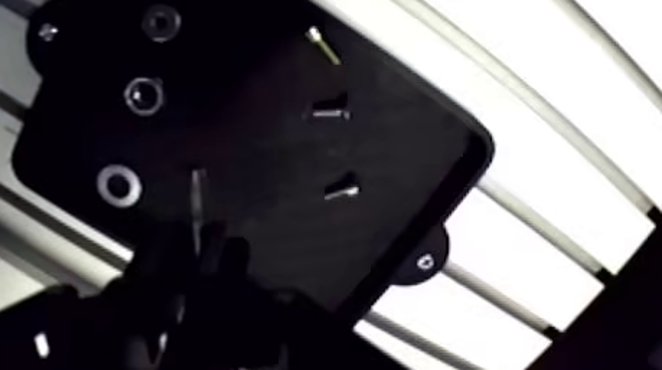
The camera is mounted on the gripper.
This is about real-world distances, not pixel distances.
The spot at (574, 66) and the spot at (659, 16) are 2.4in apart.
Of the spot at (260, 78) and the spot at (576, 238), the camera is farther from the spot at (576, 238).
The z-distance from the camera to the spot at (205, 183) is 10.6in.
